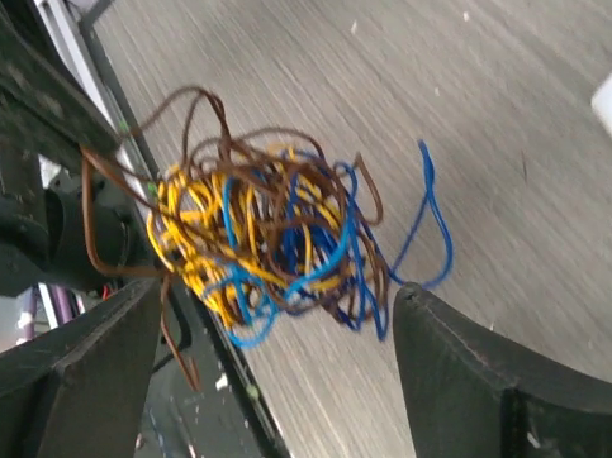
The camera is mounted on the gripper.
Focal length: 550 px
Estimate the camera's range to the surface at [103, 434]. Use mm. 103
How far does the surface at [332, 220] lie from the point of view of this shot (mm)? 176
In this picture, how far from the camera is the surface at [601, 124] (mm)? 257
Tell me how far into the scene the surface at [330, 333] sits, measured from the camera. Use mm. 299
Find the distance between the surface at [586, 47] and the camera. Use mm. 269
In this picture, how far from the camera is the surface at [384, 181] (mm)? 305
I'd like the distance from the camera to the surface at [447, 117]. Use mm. 296
